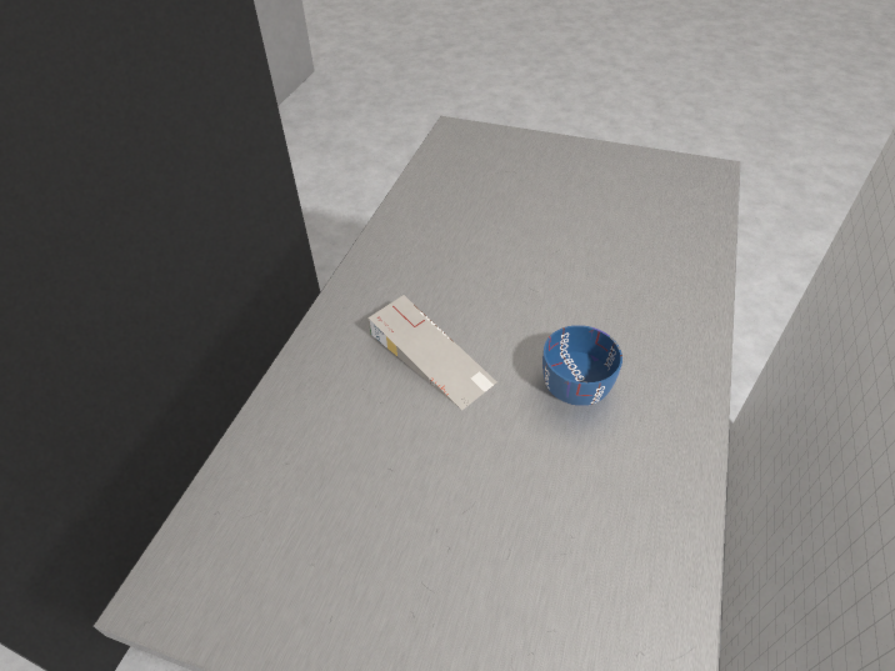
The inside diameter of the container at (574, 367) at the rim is 79 millimeters.
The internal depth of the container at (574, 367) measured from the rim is 38 millimeters.
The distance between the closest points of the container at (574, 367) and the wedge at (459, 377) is 52 millimeters.
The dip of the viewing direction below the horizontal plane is 47°.
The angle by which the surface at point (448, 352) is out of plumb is 80°.
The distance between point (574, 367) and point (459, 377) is 130 millimeters.
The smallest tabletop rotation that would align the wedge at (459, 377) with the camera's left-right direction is 46°.
